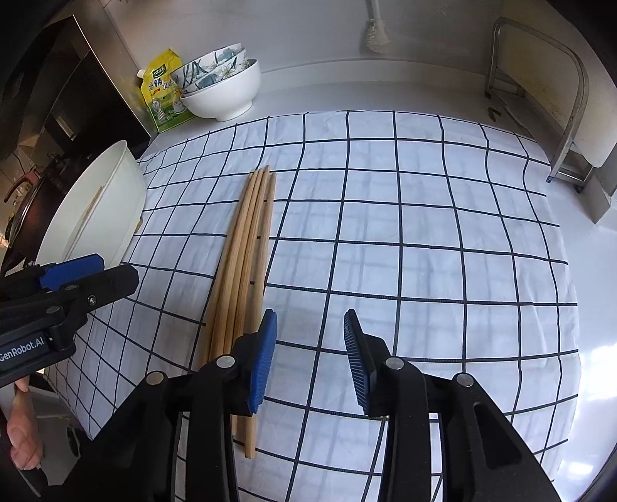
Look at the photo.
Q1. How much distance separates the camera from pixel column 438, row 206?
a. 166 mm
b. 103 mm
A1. a

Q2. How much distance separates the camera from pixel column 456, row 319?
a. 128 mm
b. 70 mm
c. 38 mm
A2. a

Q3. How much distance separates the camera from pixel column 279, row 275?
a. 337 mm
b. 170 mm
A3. b

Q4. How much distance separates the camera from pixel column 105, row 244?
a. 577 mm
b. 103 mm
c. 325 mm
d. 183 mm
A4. d

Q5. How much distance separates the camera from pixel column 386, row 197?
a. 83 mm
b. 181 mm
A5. b

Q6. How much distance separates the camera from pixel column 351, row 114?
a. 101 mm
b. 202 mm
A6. b

